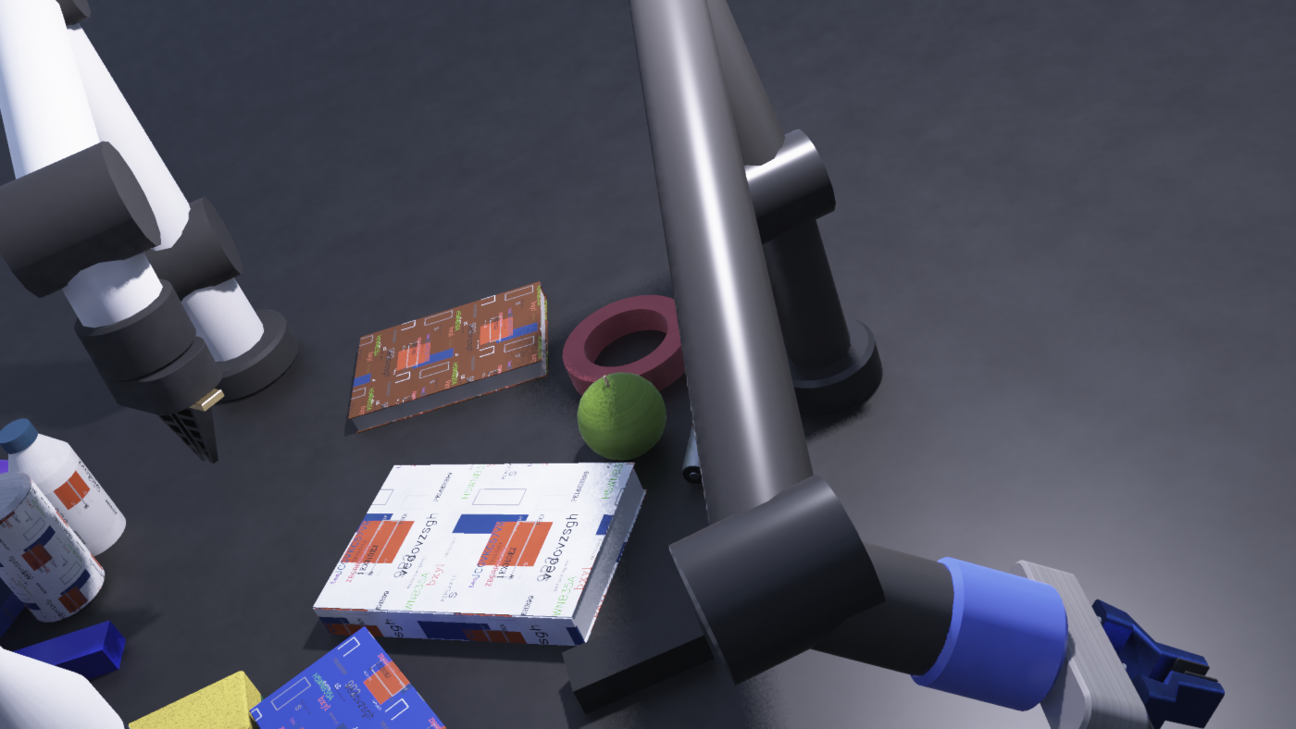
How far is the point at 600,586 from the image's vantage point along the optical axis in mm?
1025

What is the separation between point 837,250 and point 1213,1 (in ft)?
1.546

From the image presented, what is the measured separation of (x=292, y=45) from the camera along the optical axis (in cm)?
207.1

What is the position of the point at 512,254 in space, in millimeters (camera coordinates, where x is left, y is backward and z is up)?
(136, -1430, 110)

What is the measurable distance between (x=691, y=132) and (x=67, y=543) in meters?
0.702

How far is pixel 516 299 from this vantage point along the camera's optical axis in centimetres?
133.1

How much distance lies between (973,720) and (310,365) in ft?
2.554

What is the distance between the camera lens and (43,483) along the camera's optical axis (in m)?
1.208

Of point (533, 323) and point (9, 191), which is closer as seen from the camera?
point (9, 191)

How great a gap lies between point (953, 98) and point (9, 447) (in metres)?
0.918

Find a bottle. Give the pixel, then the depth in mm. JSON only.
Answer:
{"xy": [64, 484], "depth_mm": 1219}

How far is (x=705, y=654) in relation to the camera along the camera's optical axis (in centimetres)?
94.7

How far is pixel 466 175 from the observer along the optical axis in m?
1.592

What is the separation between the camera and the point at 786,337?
1086 millimetres

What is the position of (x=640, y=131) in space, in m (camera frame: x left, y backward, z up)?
(0.009, -1.543, 0.252)

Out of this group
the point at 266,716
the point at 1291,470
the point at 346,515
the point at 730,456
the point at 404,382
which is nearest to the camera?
the point at 730,456

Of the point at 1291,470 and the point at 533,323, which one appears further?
the point at 533,323

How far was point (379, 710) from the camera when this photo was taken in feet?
3.151
